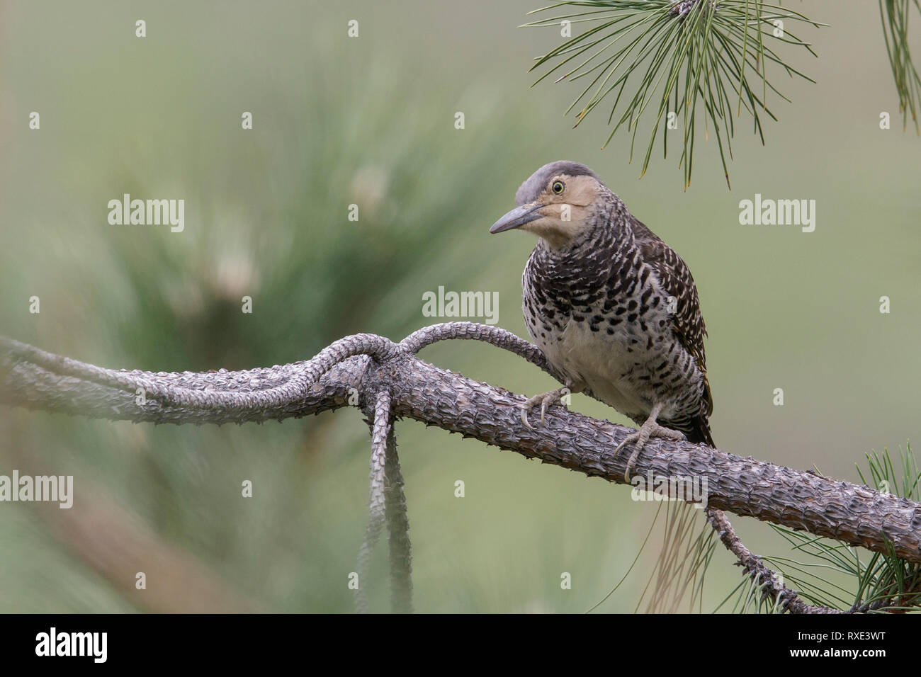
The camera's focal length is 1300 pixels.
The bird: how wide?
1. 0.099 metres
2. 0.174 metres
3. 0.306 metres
1
